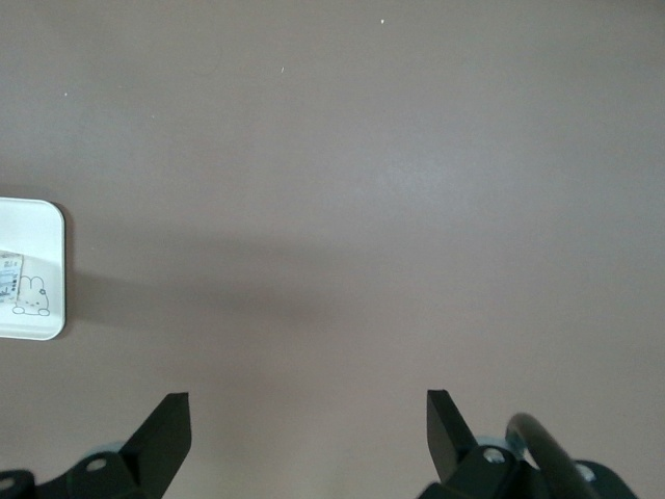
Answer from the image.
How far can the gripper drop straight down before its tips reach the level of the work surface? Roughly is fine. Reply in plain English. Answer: The tool tip's height over the work surface is 446mm.
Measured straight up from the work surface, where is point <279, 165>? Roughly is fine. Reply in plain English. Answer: Relative to the work surface, the height of point <279, 165> is 0mm.
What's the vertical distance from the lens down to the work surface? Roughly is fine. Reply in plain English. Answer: The lens's height over the work surface is 601mm.
